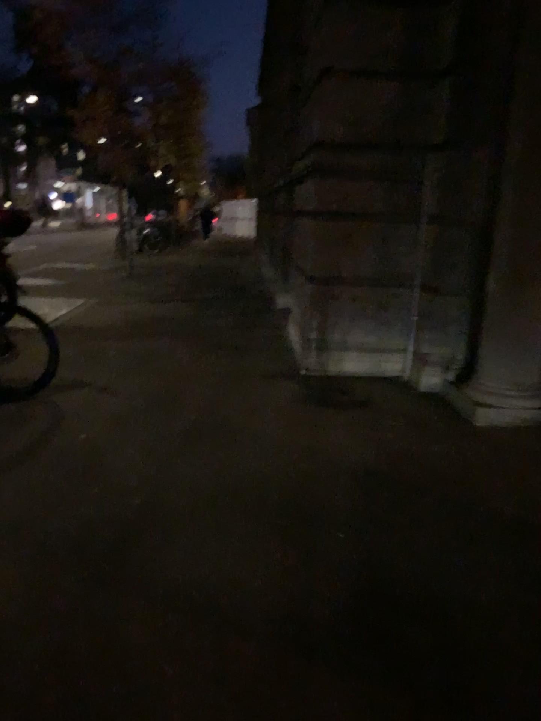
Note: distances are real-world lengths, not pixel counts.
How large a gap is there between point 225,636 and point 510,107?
11.3 feet

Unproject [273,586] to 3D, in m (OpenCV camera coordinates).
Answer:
(0.01, 0.84, 2.17)

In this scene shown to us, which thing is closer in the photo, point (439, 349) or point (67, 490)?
point (67, 490)

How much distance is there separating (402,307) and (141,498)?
113 inches

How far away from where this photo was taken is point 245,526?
8.38 feet

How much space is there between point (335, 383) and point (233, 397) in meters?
0.89

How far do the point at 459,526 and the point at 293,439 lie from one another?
118cm

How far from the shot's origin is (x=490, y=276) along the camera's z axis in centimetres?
396

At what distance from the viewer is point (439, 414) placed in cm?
407

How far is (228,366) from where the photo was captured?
4.98 meters

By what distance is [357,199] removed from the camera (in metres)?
4.74

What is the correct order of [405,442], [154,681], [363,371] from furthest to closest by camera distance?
[363,371]
[405,442]
[154,681]

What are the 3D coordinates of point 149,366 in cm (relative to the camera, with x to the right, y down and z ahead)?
(-97, 11, 486)

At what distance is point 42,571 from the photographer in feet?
7.15

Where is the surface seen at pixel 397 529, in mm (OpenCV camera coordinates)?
(546, 755, 2578)

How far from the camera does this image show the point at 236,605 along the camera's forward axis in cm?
205

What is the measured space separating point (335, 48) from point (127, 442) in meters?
3.26

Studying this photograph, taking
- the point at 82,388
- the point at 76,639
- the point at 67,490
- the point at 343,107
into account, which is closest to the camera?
the point at 76,639

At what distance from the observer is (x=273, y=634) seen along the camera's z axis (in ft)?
6.32

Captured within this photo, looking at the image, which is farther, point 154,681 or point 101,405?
point 101,405

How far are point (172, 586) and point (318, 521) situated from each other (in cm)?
75

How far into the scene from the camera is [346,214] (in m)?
4.78
